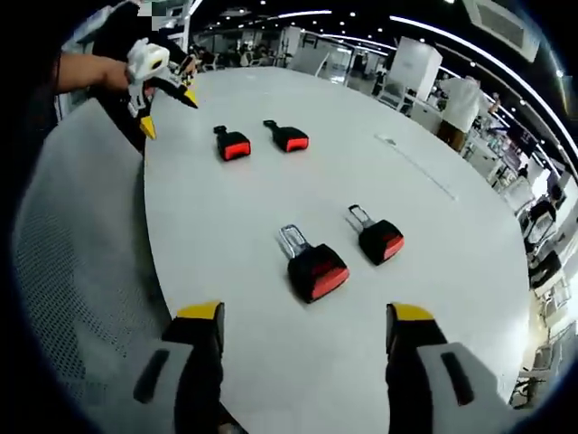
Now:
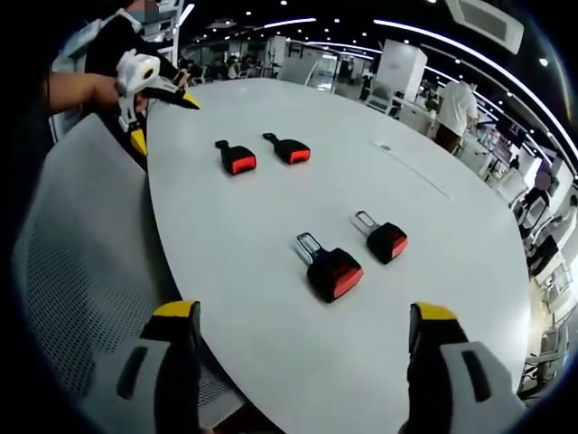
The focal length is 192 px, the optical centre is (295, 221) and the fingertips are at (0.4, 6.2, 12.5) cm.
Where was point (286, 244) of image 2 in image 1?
[271, 236]
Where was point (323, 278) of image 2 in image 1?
[301, 276]
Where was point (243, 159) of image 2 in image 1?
[237, 145]
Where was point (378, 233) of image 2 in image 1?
[372, 231]
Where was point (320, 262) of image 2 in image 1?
[302, 258]
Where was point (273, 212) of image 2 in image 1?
[262, 201]
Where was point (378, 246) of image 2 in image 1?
[370, 245]
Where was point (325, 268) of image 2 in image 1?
[307, 265]
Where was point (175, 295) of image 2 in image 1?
[156, 284]
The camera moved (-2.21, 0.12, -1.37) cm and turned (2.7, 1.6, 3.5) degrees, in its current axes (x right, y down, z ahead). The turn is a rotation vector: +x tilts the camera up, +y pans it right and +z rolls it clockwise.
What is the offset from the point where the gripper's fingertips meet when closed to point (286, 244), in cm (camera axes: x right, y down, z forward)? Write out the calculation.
Same point in image 1: (271, 236)
Lens distortion: small
Corrected for the turn = (271, 236) rotated by (-2.7, -1.6, -3.5) degrees = (267, 247)
Shift in x = 267 - 286 = -19 px
Pixels from centre = 267 - 295 = -28 px
Depth = (focal length · move right - pixels from centre · move ahead) / shift = (192 · (-2.21) - (-28) · (-1.37)) / (-19) = (-424.32 - 38.36) / (-19) = -462.68 / (-19) = 24.4 cm
Right of the camera = (x - centre x) · depth / focal length = (286 - 295) · 24.4 / 192 = -1.1 cm
Down from the camera = (y - centre y) · depth / focal length = (244 - 221) · 24.4 / 192 = 2.9 cm
From the fingertips = (right, down, depth) - fingertips = (-1.1, 2.9, 24.4) - (0.4, 6.2, 12.5) = (-1.5, -3.3, 11.9) cm
Between the fingers? no
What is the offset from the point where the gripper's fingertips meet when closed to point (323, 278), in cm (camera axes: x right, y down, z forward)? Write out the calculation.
Same point in image 1: (301, 276)
Lens distortion: small
Corrected for the turn = (301, 276) rotated by (-2.7, -1.6, -3.5) degrees = (299, 286)
Shift in x = 299 - 323 = -24 px
Pixels from centre = 299 - 295 = 4 px
Depth = (focal length · move right - pixels from centre · move ahead) / shift = (192 · (-2.21) - 4 · (-1.37)) / (-24) = (-424.32 - (-5.48)) / (-24) = -418.84 / (-24) = 17.5 cm
Right of the camera ≈ 2.7 cm
Down from the camera ≈ 5.4 cm
From the fingertips = (right, down, depth) - fingertips = (2.7, 5.4, 17.5) - (0.4, 6.2, 12.5) = (2.3, -0.8, 5.0) cm
Between the fingers? no
